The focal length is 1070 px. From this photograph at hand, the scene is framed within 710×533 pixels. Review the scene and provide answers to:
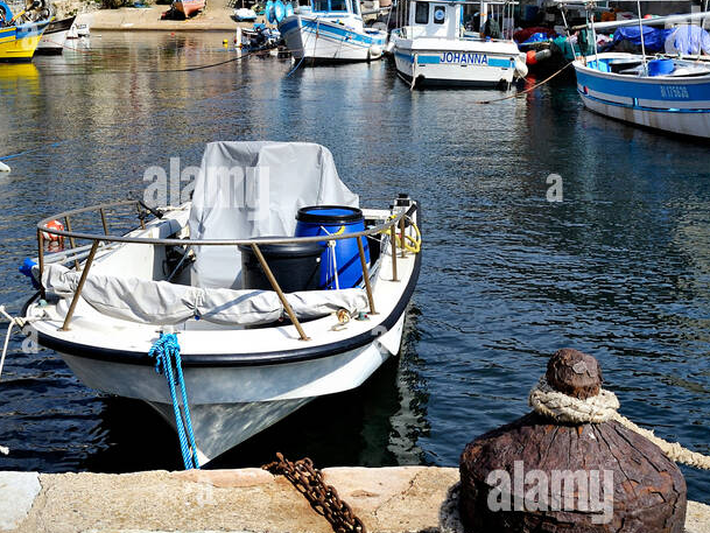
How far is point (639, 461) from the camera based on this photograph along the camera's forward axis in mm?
3755

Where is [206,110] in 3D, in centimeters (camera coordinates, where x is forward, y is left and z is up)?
(3624, 504, 533)

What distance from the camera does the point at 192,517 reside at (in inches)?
233

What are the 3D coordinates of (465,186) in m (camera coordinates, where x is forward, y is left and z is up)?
(23.82, -2.36, 1.75)

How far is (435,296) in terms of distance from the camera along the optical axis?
49.7 ft

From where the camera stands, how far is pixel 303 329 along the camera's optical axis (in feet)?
30.7

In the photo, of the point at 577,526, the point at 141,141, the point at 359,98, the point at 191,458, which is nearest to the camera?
the point at 577,526

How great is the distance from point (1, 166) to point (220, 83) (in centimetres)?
2256

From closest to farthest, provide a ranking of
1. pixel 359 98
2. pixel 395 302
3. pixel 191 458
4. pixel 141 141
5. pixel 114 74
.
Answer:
pixel 191 458, pixel 395 302, pixel 141 141, pixel 359 98, pixel 114 74

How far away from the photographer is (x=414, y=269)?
12.0 m

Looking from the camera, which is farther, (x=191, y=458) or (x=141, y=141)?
(x=141, y=141)

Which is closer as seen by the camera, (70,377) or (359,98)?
(70,377)

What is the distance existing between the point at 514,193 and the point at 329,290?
532 inches

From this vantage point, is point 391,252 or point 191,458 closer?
point 191,458

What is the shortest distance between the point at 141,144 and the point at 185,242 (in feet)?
67.9

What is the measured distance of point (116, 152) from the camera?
26.8 meters

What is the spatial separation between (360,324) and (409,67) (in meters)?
36.9

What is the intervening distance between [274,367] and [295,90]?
35.1 meters

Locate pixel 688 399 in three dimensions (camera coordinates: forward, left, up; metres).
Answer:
(11.74, -3.41, -1.37)

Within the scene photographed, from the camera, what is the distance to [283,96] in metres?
41.1

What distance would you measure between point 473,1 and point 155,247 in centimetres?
4011

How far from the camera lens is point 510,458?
3694 mm

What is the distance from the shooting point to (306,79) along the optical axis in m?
47.8
